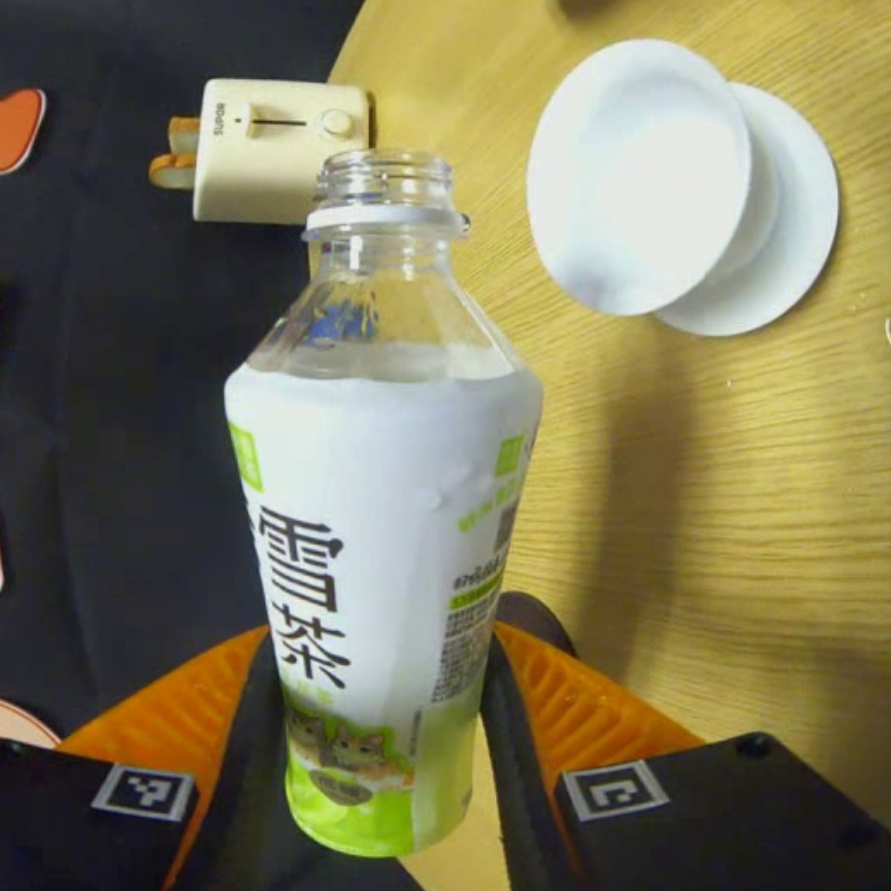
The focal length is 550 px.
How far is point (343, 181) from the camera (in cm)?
8.6
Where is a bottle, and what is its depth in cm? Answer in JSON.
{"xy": [385, 393], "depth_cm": 7.5}
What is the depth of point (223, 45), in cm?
55.6
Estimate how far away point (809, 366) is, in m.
0.105
